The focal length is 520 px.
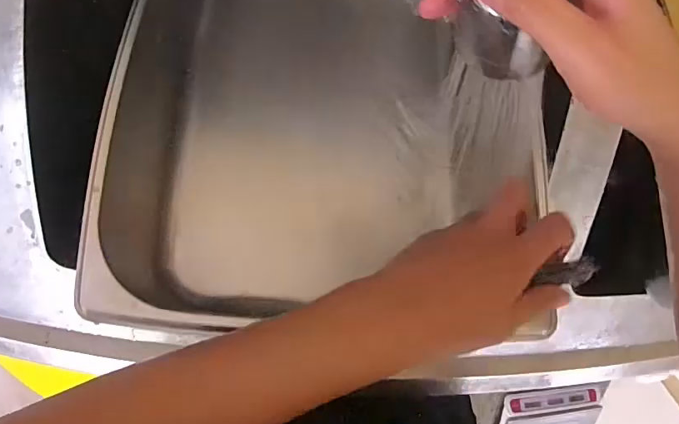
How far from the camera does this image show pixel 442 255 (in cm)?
30.6

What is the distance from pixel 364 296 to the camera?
0.29 meters

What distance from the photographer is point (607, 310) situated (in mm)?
512

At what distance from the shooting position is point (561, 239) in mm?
315

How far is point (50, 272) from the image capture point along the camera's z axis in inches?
17.12

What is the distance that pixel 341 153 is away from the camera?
0.50m

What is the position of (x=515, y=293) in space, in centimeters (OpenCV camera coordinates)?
(10.6, 5.1, 29.9)

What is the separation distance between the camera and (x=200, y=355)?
0.874 feet

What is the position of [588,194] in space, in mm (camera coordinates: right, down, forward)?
(227, -14, 433)

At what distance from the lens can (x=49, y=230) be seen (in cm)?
41.8

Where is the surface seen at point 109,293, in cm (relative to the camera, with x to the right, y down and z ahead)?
(-14.9, 5.3, 30.4)

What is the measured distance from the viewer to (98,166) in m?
0.32
